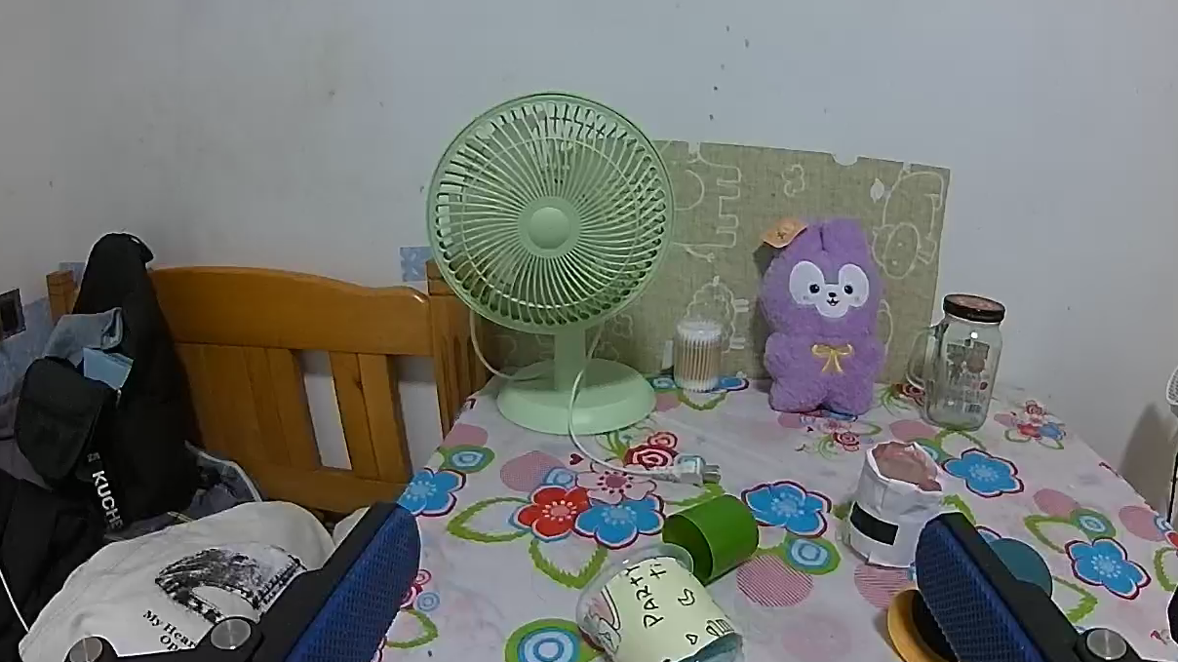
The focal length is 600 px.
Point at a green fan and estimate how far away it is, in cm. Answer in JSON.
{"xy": [552, 202], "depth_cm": 48.4}
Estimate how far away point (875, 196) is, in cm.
69.1
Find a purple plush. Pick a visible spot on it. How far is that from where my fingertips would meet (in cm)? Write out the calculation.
Where the fingertips would meet: pixel (663, 491), depth ≈ 13.1 cm
Purple plush: pixel (823, 282), depth ≈ 64.7 cm
Forward = object depth - fingertip depth = 64.7 - 13.1 = 51.6 cm
Right of the fingertips ≈ 17.5 cm
Down from the fingertips ≈ -9.3 cm
Straight-line distance = √(forward² + right² + down²) = √(51.6² + 17.5² + (-9.3)²) = 55.3 cm
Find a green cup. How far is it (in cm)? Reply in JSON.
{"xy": [720, 537], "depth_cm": 37.9}
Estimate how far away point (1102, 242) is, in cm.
69.1
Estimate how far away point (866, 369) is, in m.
0.645
